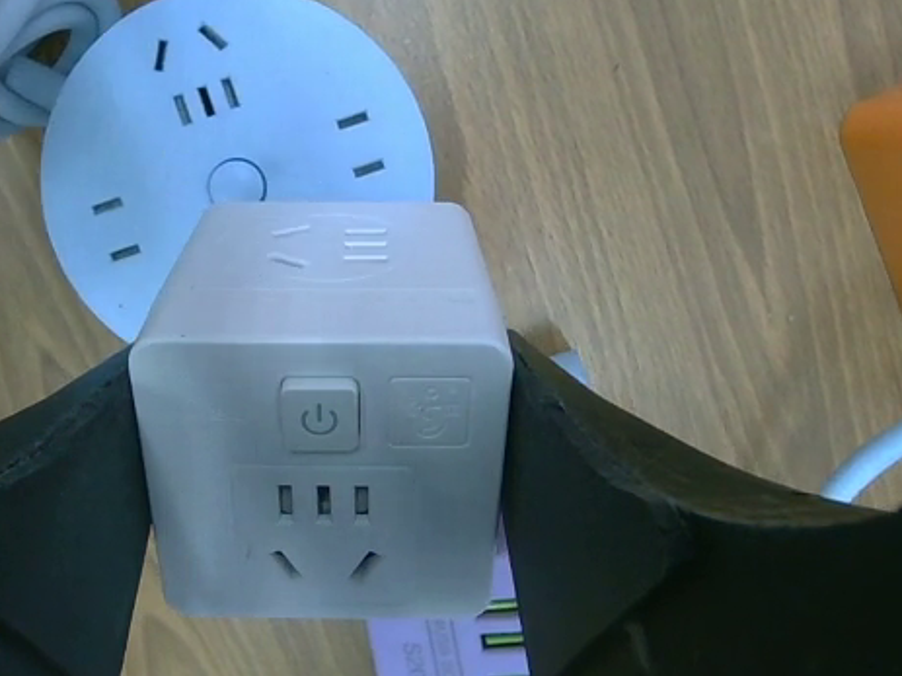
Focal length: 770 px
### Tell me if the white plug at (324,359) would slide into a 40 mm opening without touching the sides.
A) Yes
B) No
B) No

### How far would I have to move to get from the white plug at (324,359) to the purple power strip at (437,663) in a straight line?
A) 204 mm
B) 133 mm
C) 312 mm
B) 133 mm

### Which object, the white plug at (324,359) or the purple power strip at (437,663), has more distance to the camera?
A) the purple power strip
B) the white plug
A) the purple power strip

